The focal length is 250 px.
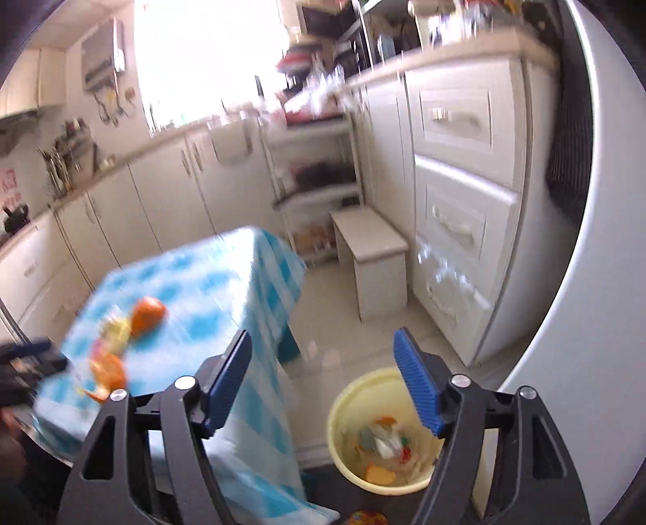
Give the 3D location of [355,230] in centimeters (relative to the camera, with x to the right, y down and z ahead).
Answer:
(10.8, -13.5, 82.3)

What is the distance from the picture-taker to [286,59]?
39.70 inches

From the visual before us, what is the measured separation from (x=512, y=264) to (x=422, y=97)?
39.9 centimetres

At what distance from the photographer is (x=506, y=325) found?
466 millimetres

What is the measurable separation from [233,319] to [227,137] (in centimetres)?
90.8

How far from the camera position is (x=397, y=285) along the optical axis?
0.790 m

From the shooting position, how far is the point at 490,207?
0.361 m

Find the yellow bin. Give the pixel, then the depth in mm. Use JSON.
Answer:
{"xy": [384, 432], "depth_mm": 425}

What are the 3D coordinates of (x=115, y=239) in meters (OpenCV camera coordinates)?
(-1.247, -0.189, 1.095)

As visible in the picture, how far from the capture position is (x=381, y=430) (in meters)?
0.432

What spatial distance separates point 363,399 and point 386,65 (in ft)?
2.596

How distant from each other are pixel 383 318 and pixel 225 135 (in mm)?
962

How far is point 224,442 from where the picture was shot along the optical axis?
0.528 ft

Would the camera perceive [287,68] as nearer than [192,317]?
No

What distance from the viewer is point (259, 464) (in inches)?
7.08

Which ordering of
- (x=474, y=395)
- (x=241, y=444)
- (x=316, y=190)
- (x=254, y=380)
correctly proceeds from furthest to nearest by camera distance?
(x=316, y=190) → (x=254, y=380) → (x=241, y=444) → (x=474, y=395)

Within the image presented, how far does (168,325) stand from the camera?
1.040ft

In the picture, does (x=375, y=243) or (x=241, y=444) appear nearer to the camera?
(x=241, y=444)
